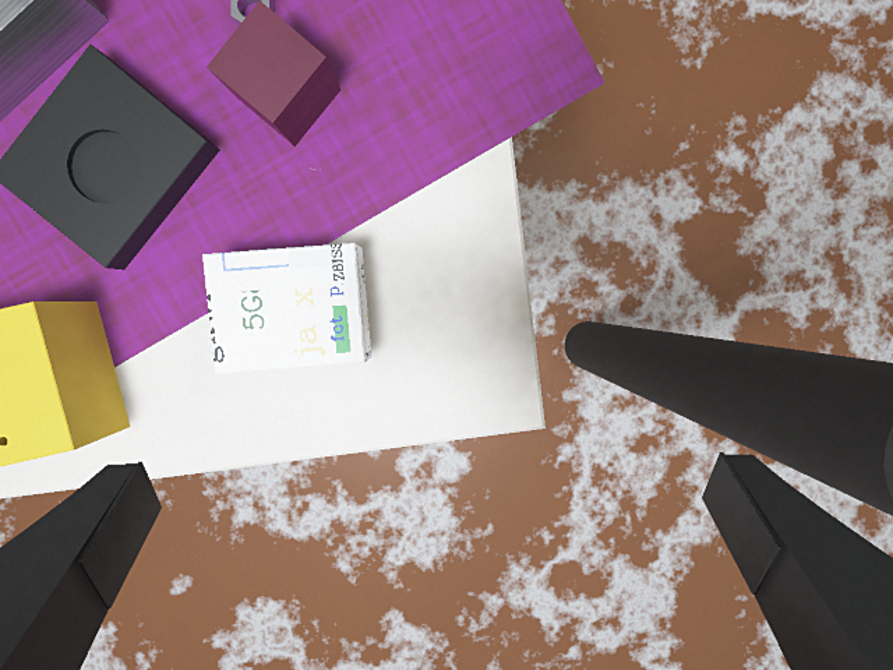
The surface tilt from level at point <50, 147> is 0°.
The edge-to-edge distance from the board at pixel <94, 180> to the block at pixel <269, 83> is 0.027 metres.
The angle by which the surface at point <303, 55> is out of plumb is 90°.
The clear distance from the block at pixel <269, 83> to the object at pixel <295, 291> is 0.056 metres.
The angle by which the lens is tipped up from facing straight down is 4°.
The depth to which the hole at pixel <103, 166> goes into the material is 0.004 metres.
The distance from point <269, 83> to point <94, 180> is 0.108 metres.
